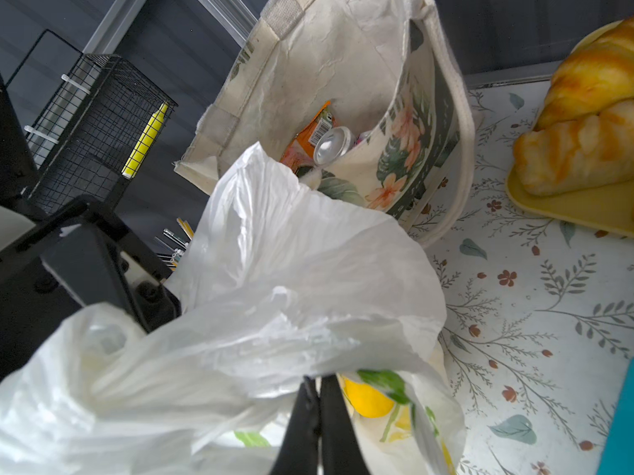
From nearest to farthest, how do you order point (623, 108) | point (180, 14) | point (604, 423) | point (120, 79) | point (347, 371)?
point (347, 371)
point (604, 423)
point (623, 108)
point (120, 79)
point (180, 14)

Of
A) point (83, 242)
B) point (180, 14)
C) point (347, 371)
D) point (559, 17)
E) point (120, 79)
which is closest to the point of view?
point (347, 371)

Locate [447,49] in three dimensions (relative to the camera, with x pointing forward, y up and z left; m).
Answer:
(0.204, 0.133, -0.098)

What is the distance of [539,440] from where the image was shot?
229 mm

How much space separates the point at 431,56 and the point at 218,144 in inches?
8.82

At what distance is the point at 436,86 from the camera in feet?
0.768

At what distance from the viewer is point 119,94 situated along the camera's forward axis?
48.2 cm

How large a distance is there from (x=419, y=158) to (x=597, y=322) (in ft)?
0.641

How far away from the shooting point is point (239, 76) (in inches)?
12.62

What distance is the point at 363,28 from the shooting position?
28.2cm

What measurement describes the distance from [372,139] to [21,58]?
563mm

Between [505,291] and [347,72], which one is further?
[347,72]

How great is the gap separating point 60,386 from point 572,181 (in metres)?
0.359

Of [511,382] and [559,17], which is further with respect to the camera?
[559,17]

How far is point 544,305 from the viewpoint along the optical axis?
0.256 m

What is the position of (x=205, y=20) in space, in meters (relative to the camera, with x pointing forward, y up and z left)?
(0.544, 0.404, 0.219)

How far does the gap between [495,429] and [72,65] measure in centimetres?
71.5

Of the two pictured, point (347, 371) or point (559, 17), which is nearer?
point (347, 371)

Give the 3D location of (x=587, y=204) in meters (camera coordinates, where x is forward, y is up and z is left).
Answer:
(0.255, 0.029, -0.253)

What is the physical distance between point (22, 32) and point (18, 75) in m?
0.058

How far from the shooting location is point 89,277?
4.33 inches

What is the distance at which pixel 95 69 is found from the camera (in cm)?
44.7

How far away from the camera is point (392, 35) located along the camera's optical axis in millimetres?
275
